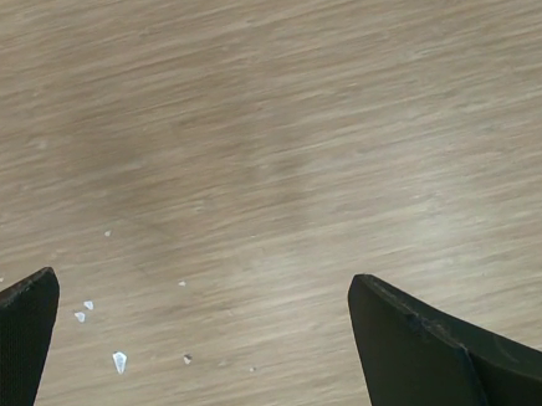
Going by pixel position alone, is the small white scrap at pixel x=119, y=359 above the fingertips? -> no
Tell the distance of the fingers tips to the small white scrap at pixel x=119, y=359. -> about 8.4 inches
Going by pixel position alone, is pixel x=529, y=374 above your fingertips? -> no
